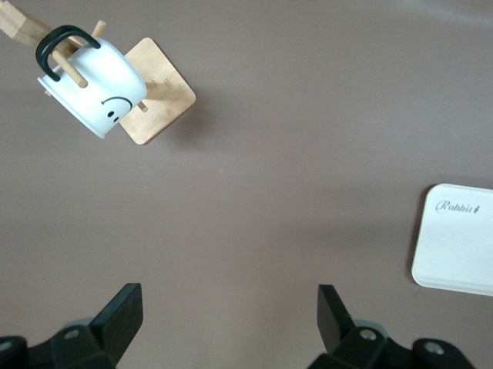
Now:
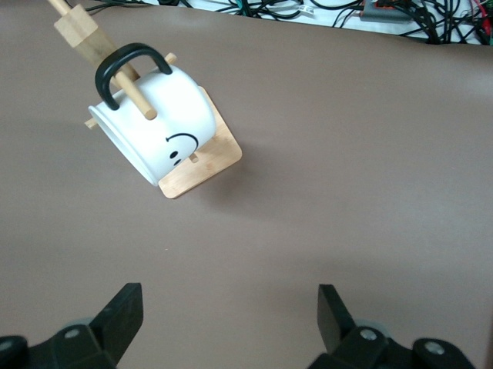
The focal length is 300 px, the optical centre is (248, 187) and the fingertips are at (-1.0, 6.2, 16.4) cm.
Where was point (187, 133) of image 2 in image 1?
[118, 96]
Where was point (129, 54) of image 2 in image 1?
[60, 36]
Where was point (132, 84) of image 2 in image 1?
[65, 61]
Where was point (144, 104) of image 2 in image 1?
[76, 76]
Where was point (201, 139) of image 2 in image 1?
[133, 99]
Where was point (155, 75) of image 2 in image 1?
[87, 50]
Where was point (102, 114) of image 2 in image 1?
[47, 85]
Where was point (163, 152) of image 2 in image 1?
[101, 113]
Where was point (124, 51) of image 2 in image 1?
[55, 33]
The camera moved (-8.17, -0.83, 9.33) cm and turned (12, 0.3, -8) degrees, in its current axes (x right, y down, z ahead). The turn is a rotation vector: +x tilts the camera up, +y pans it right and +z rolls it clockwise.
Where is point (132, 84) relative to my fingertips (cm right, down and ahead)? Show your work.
Same point in image 1: (65, 61)
Lens distortion: small
Without the rotation = (65, 61) rotated by (-12, -0.3, 8) degrees = (89, 107)
Shift in x = 89 - 132 = -43 px
Pixels from centre = 89 - 248 = -159 px
Depth = (focal length * move right - pixels from centre * move ahead) / shift = (300 * (-8.17) - (-159) * 9.33) / (-43) = (-2451 - (-1483.47)) / (-43) = -967.53 / (-43) = 22.5 cm
Right of the camera ≈ -8.9 cm
Down from the camera ≈ -7.8 cm
From the fingertips = (right, down, depth) - fingertips = (-8.9, -7.8, 22.5) - (-1.0, 6.2, 16.4) = (-7.9, -14.0, 6.1) cm
Would the fingertips close on that exact spot? no
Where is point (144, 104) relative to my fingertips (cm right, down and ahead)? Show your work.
Same point in image 1: (76, 76)
Lens distortion: small
Without the rotation = (76, 76) rotated by (-12, -0.3, 8) degrees = (96, 122)
Shift in x = 96 - 144 = -48 px
Pixels from centre = 96 - 248 = -152 px
Depth = (focal length * move right - pixels from centre * move ahead) / shift = (300 * (-8.17) - (-152) * 9.33) / (-48) = (-2451 - (-1418.16)) / (-48) = -1032.84 / (-48) = 21.5 cm
Right of the camera ≈ -7.6 cm
Down from the camera ≈ -6.0 cm
From the fingertips = (right, down, depth) - fingertips = (-7.6, -6.0, 21.5) - (-1.0, 6.2, 16.4) = (-6.6, -12.2, 5.1) cm
Would the fingertips close on that exact spot? no
